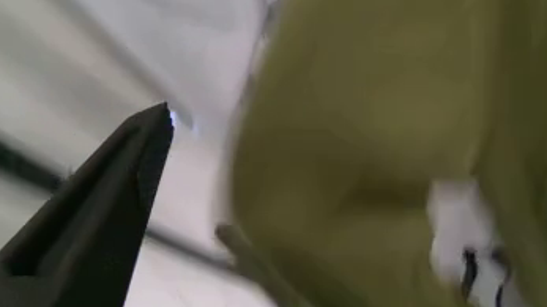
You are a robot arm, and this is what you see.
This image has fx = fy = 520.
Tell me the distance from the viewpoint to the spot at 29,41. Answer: 116.8 centimeters
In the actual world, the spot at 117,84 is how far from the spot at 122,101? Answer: 6.5 centimeters
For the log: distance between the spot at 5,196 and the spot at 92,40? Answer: 44.0 centimeters
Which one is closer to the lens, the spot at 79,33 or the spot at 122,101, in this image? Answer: the spot at 79,33
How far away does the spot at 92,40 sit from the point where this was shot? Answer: 117.7 centimeters
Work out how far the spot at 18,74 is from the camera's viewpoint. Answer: 119.0 centimeters
